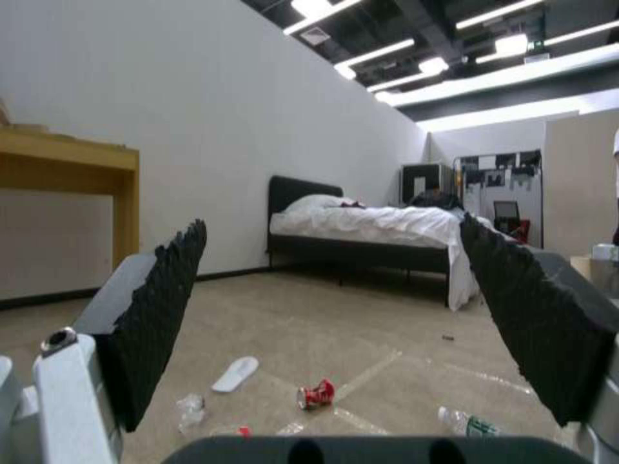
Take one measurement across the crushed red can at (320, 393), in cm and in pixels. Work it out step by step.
Actual size ≈ 13.1 cm
Edges: (297, 398), (335, 390)
Size in the image = sqrt((335 - 297)^2 + (398 - 390)^2) = 39 px
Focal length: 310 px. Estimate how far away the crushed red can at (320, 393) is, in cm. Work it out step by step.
Distance from the camera = focal length * actual size / size in the image = 310 * 13.1 / 39 = 104.1 cm
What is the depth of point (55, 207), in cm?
207.6
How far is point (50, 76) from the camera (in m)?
1.991
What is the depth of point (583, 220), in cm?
462.4
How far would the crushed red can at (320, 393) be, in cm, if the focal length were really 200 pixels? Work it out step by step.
Distance from the camera = focal length * actual size / size in the image = 200 * 13.1 / 39 = 67.2 cm
